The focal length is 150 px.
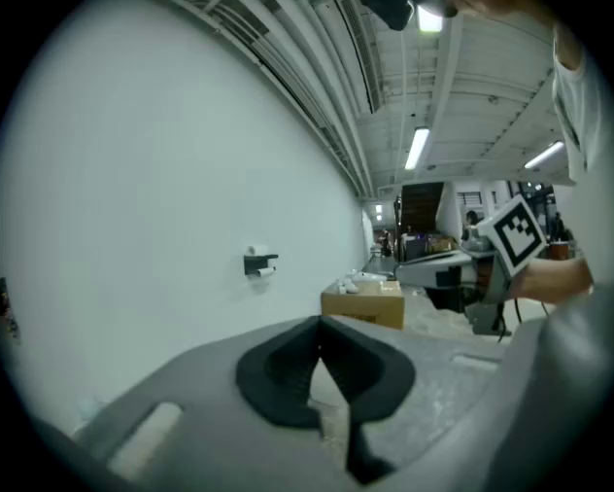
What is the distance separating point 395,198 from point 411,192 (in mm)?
552

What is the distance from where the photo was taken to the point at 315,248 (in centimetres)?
137.2

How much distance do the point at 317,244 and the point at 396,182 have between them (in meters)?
2.961

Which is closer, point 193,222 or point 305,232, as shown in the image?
point 193,222

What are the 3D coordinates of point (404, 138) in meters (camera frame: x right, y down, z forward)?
(1.434, -1.594, 1.625)

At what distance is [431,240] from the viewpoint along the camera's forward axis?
290.3 cm

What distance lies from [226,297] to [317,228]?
3.357 feet

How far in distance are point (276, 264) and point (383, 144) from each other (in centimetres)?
243.2

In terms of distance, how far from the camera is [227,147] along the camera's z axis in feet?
1.871

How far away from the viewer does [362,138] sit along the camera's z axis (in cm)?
183.0

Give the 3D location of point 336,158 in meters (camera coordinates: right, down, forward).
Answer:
(0.429, -1.278, 1.938)

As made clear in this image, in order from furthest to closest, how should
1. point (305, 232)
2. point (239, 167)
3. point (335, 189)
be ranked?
point (335, 189) > point (305, 232) > point (239, 167)

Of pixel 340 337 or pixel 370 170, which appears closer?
pixel 340 337

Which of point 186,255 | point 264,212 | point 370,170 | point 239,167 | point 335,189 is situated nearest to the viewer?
point 186,255

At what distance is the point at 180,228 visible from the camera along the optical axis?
43.0cm

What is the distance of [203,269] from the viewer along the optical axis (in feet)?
1.679

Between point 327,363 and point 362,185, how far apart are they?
3309 millimetres

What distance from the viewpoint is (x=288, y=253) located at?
3.337 ft

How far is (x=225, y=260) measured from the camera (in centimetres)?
60.8

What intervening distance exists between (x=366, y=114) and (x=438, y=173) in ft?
7.185

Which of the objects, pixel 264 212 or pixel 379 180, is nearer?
pixel 264 212

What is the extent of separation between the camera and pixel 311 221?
52.06 inches

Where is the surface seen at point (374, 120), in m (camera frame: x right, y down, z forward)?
(0.867, -1.641, 1.446)
